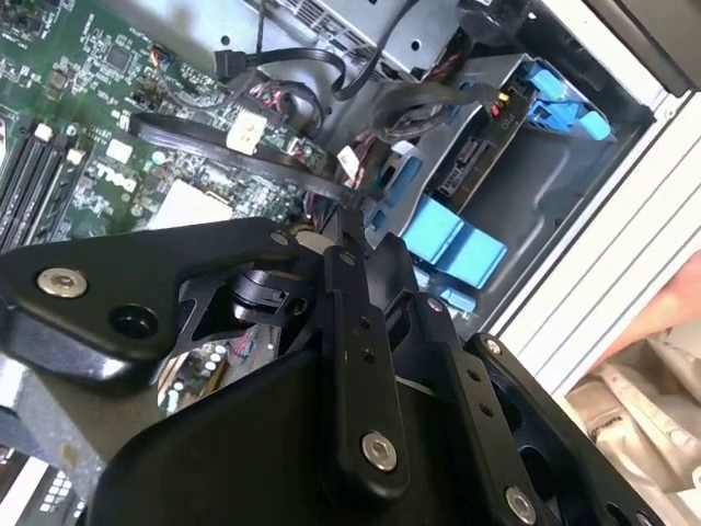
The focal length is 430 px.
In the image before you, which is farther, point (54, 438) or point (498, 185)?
point (498, 185)

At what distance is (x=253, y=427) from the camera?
0.218ft

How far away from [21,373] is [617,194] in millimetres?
457

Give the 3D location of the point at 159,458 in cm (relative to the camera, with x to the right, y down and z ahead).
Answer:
(-2.5, 2.6, 5.6)

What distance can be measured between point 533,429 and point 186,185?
271 mm

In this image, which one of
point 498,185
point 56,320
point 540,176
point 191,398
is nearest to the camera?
point 56,320

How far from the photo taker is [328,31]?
26.3 centimetres

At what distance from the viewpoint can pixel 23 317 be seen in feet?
0.200

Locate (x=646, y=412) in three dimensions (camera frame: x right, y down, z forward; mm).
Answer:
(392, 198, 564)

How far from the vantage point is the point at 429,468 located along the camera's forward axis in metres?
0.073

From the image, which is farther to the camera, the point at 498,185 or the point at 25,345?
the point at 498,185

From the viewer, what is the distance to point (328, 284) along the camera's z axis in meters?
0.104

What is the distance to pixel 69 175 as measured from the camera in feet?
0.914

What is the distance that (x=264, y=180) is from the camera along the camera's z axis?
0.315 m

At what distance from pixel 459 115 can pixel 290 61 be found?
144 millimetres

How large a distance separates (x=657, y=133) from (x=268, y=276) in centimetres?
19.5

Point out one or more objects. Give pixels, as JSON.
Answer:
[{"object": "thin black wire", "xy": [263, 164]}]

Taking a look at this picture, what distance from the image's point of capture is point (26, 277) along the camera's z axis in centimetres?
6.5
